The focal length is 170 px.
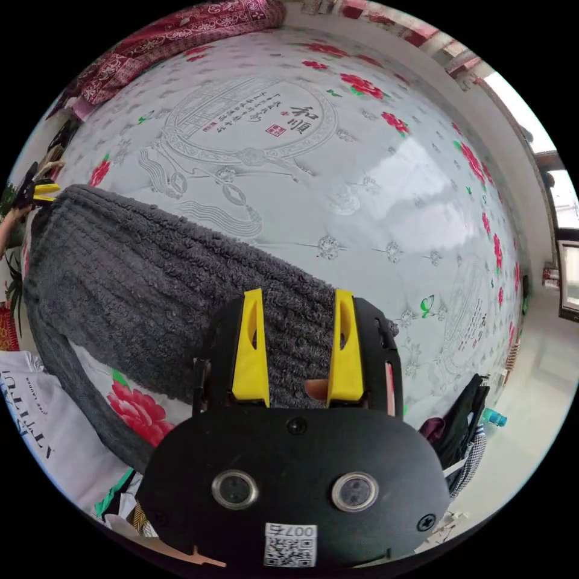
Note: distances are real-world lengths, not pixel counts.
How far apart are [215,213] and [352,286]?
0.682 feet

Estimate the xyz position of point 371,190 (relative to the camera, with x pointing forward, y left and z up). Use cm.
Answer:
(21.9, -12.7, 16.6)

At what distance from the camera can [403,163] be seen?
22.5 cm

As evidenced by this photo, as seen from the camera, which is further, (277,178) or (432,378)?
(432,378)

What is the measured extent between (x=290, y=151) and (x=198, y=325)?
0.276 metres

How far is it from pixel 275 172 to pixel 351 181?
11.5 centimetres

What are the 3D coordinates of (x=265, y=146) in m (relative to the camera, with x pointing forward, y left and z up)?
(0.196, 0.038, 0.226)

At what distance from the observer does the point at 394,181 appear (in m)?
0.224

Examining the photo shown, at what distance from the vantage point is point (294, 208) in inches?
8.14

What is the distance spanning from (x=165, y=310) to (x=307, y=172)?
10.50 inches

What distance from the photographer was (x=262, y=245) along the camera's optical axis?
20.4cm

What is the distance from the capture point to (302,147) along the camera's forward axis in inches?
7.97

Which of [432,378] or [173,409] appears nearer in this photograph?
[173,409]

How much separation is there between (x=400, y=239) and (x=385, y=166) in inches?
5.50

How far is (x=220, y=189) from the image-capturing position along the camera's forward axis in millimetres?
193

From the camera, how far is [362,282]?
22.4 centimetres

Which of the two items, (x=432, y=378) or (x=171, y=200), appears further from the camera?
(x=432, y=378)

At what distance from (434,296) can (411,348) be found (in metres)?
0.106

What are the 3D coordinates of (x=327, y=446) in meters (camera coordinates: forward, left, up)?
(0.039, -0.011, -0.046)

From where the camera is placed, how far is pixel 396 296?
0.234 meters

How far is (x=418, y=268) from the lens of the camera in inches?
9.35
